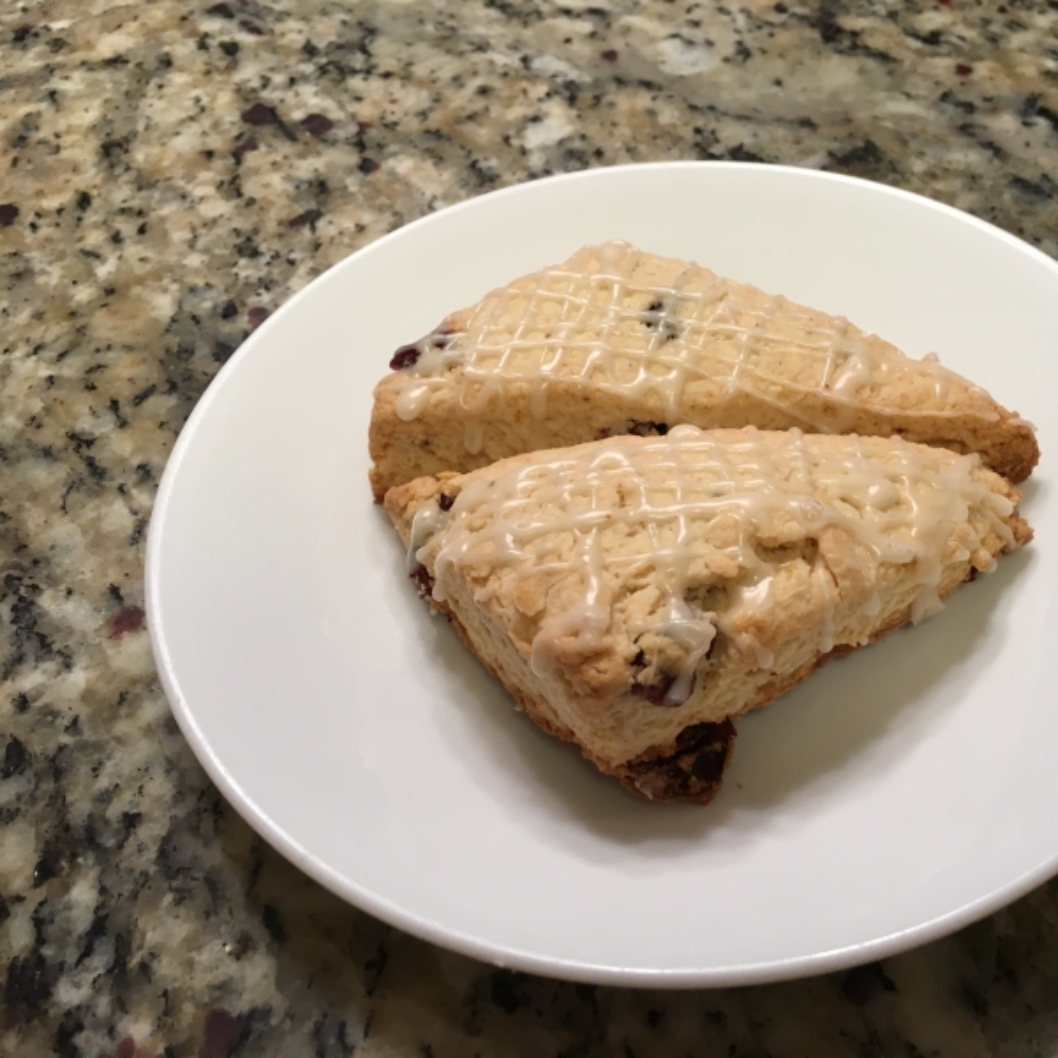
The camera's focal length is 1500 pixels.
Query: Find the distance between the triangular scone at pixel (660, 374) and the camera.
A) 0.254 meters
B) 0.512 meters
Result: A
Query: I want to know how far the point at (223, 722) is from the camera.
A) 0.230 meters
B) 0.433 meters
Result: A
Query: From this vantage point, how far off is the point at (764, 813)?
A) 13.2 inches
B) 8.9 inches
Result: B
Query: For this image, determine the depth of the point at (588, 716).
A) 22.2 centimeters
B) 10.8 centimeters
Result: A
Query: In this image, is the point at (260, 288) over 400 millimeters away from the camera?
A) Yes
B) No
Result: B
